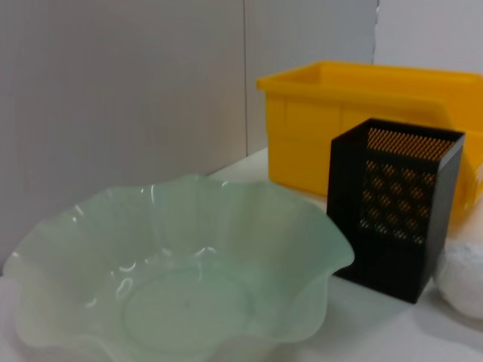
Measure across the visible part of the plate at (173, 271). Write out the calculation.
Real span ≈ 20.6 cm
Edges: (18, 295), (349, 245)
Span in pixels = √((349 - 18)² + (295 - 245)²) = 335 px
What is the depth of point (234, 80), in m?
0.550
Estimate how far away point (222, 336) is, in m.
0.297
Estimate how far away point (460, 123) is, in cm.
48.6
